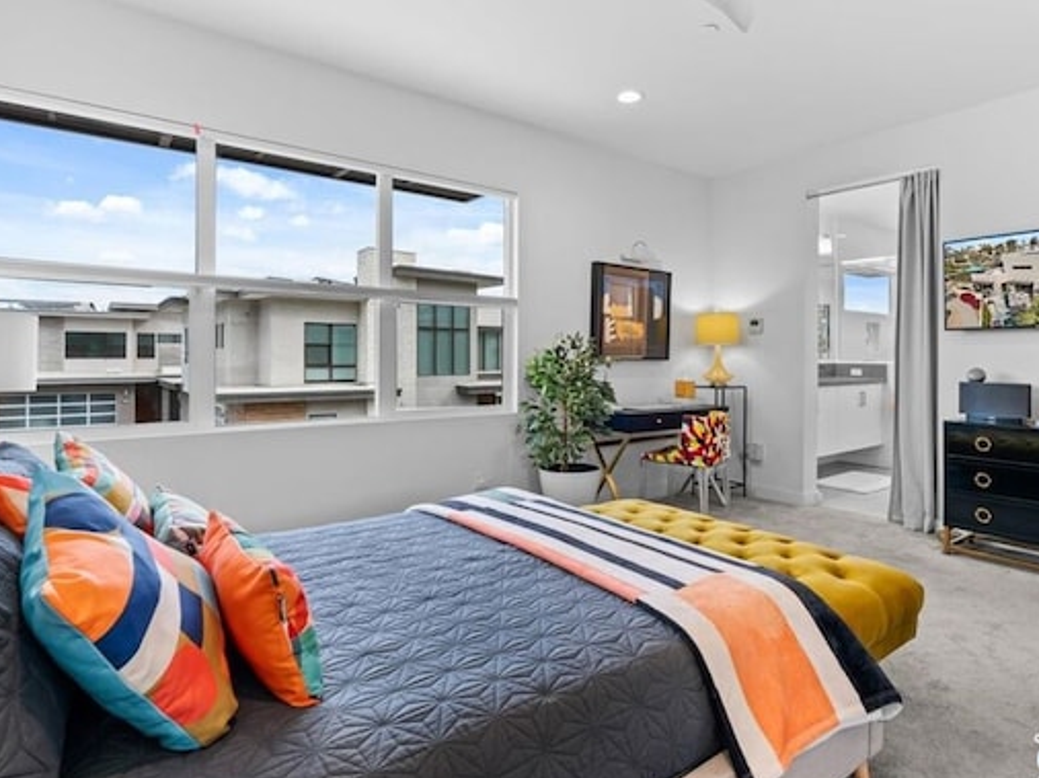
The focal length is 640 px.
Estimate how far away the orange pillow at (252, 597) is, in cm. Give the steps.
Edge pixels: (221, 514), (300, 708)
Real span ~ 37.3 cm
Span in pixels = sqrt((300 - 221)**2 + (708 - 514)**2) = 209 px
Distance from the camera = focal length * real span / span in pixels = 640 * 37.3 / 209 = 114.2 cm
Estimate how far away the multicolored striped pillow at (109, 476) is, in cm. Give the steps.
Edge pixels: (54, 444), (150, 512)
Real span ~ 28.0 cm
Span in pixels = sqrt((150 - 54)**2 + (512 - 444)**2) = 118 px
Distance from the camera = focal length * real span / span in pixels = 640 * 28.0 / 118 = 151.9 cm
